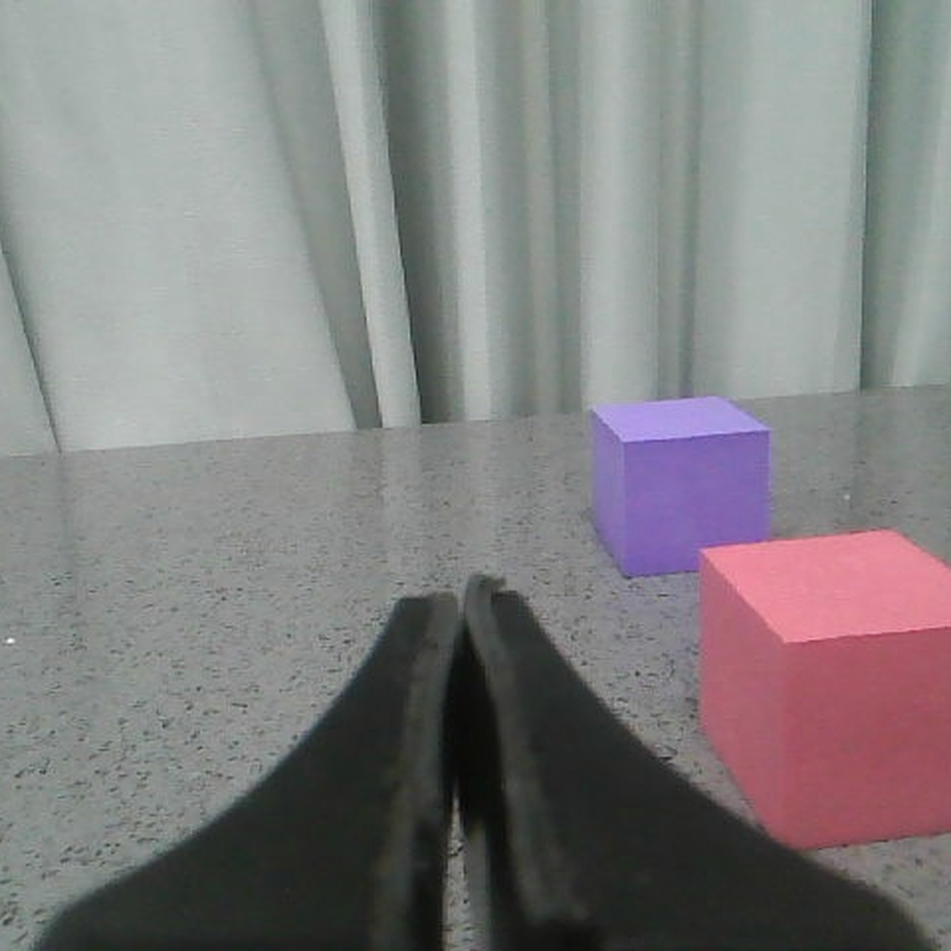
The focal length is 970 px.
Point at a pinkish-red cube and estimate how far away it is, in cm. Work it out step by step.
Position in the image: (860, 668)
Endpoints: (848, 536), (878, 839)
Size in the image = √((878 − 848)² + (839 − 536)²) = 304 px
Actual size ≈ 8.1 cm
Distance from the camera = focal length × actual size / size in the image = 970 × 8.1 / 304 = 25.8 cm
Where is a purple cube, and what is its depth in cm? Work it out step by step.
Position in the image: (680, 464)
Endpoints: (594, 492), (769, 478)
Size in the image = √((769 − 594)² + (492 − 478)²) = 176 px
Actual size ≈ 7.8 cm
Distance from the camera = focal length × actual size / size in the image = 970 × 7.8 / 176 = 43.0 cm
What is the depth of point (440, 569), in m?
0.429
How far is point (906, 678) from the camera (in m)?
0.237
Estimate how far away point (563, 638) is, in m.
0.360
